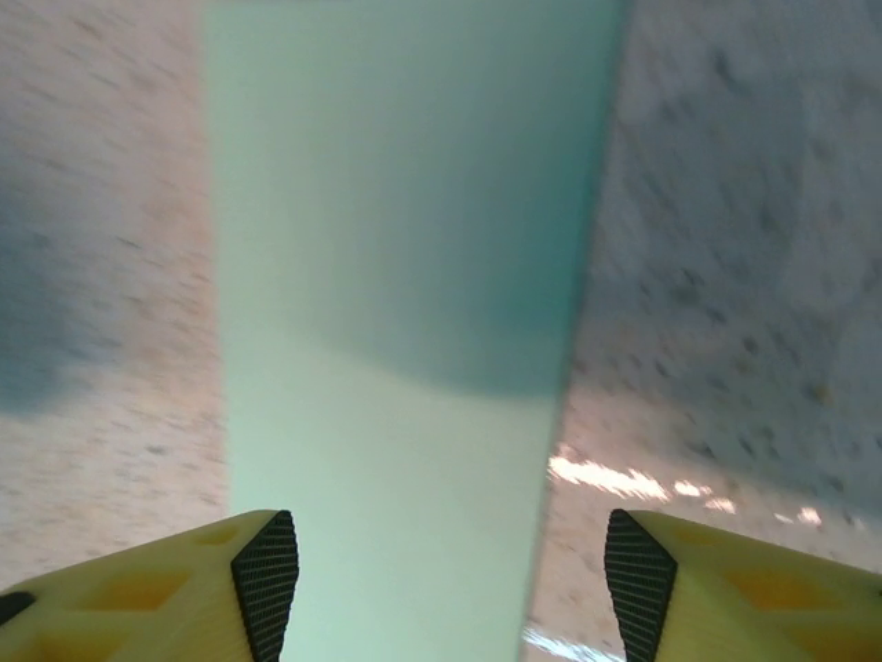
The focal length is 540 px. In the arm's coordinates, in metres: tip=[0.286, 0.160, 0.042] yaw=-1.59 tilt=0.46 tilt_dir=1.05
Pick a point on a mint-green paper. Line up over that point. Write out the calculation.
Mint-green paper: at (405, 145)
Where the gripper would land: (508, 455)
Offset right in the image ≈ -0.023 m
Offset up in the image ≈ 0.068 m
Image right, in the arm's axes = (cos(yaw), sin(yaw)) = (cos(-1.59), sin(-1.59)) = (-0.019, -1.000)
Image up, in the arm's axes = (-sin(yaw), cos(yaw)) = (1.000, -0.019)
Move = offset right × image right + offset up × image up = -0.023 × (-0.019, -1.000) + 0.068 × (1.000, -0.019) = (0.068, 0.022) m
Goal = tip + move = (0.286, 0.160) + (0.068, 0.022) = (0.354, 0.182) m
Length of the move = √(0.068² + 0.022²) = 0.071 m
Lined up before moving (within 0.02 m)? 0.071 ≥ 0.02, so no
